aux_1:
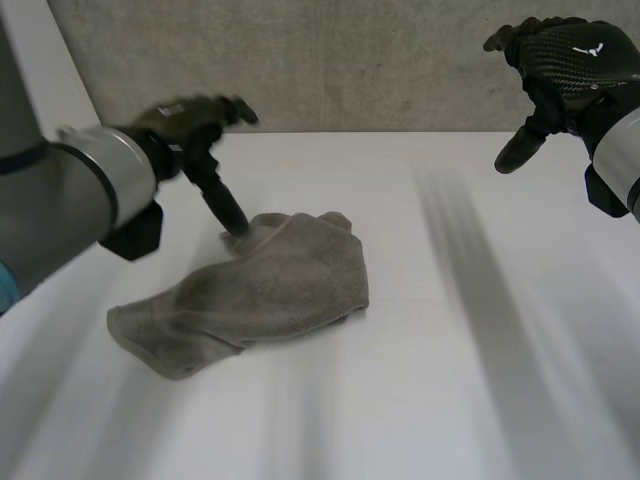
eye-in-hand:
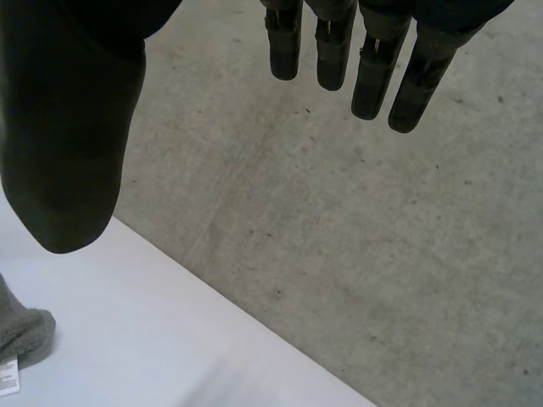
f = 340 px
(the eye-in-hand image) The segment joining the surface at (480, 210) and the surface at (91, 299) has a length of 67 centimeters.
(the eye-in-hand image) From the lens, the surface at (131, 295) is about 58 centimeters away.
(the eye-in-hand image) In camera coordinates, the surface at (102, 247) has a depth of 66 centimeters.
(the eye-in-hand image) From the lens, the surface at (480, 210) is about 59 centimeters away.
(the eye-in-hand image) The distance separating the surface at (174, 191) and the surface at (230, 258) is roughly 20 centimeters.
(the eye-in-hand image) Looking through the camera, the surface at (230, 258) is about 72 centimeters away.
